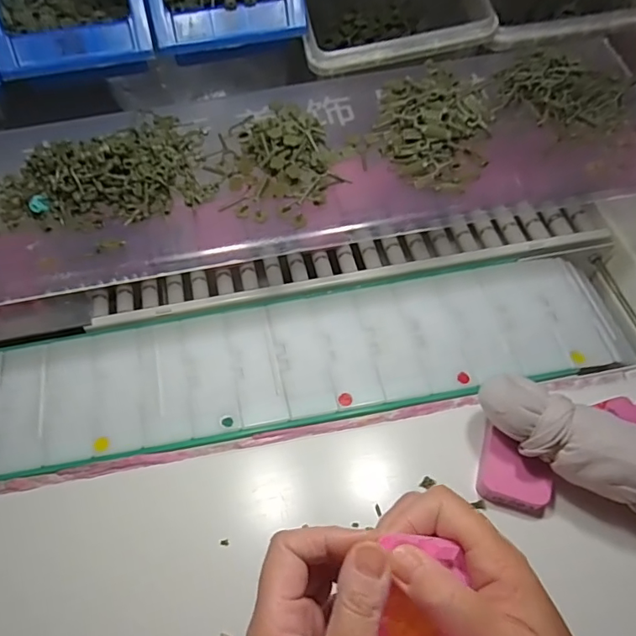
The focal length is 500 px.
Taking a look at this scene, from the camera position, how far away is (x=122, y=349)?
1.337ft

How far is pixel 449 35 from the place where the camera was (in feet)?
1.485

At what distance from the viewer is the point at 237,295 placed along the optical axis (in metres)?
0.457

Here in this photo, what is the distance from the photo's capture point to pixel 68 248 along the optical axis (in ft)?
1.150

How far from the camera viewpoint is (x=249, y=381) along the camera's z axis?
395mm

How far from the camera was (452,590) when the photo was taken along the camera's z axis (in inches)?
7.69

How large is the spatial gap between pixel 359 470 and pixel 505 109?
499 mm

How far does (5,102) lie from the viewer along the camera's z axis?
0.598m

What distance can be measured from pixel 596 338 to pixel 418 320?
0.145 m

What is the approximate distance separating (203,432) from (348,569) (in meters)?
0.203

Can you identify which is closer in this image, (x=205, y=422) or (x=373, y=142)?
(x=205, y=422)

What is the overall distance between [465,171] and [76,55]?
0.317 m

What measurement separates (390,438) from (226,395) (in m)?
0.404

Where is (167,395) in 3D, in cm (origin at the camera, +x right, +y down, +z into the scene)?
(-12.2, 6.4, 38.5)

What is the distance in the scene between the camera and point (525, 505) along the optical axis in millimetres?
339

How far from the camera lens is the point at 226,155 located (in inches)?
15.76

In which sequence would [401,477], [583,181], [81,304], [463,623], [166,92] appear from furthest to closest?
1. [401,477]
2. [166,92]
3. [81,304]
4. [583,181]
5. [463,623]

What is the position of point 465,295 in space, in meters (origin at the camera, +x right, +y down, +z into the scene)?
(0.126, -0.016, 0.452)

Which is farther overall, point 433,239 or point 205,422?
point 433,239

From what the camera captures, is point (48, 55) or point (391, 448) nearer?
point (48, 55)

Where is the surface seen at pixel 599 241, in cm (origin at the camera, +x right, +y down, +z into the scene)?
(26.2, -6.6, 50.4)

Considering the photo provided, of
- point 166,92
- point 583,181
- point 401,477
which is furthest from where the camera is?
point 401,477

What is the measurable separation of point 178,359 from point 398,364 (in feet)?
0.598
